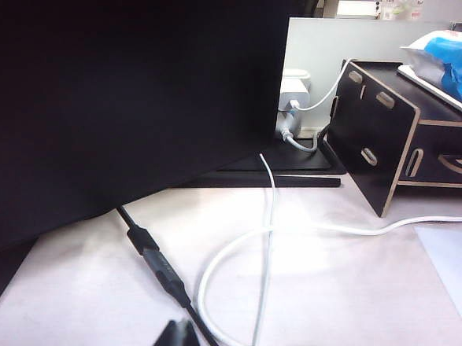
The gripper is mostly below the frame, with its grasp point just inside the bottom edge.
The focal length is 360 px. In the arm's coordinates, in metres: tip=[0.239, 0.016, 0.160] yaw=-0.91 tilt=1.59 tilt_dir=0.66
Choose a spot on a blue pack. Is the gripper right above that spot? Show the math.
Blue pack: pixel (447, 50)
Going straight down, the gripper lands: below the picture
Error right in the picture ≈ 0.234 m
Error up in the picture ≈ 0.314 m
Picture right, in the arm's axes = (cos(yaw), sin(yaw)) = (cos(-0.91), sin(-0.91)) = (0.614, -0.790)
Picture up, in the arm's axes = (-sin(yaw), cos(yaw)) = (0.790, 0.614)
Move = error right * picture right + error up * picture up = 0.234 * (0.614, -0.790) + 0.314 * (0.790, 0.614) = (0.392, 0.008) m
New position = tip + move = (0.239, 0.016) + (0.392, 0.008) = (0.631, 0.024) m
Length of the move = sqrt(0.392^2 + 0.008^2) = 0.392 m
Lined up (within 0.02 m)? 0.392 >= 0.02, so no
